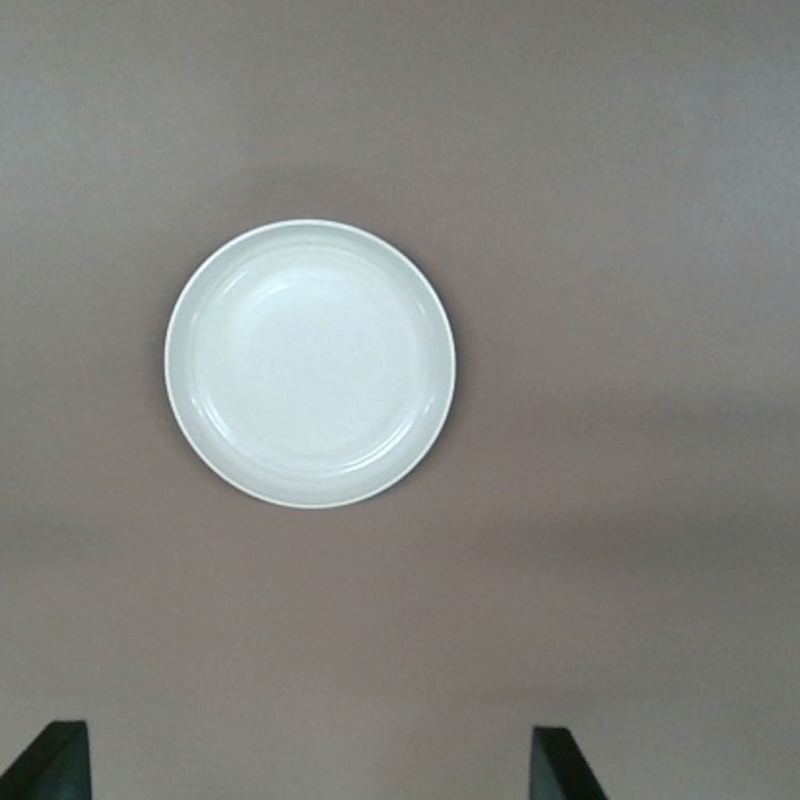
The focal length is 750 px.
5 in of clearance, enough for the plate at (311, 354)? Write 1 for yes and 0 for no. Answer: 0
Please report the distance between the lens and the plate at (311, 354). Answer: 0.53 m.
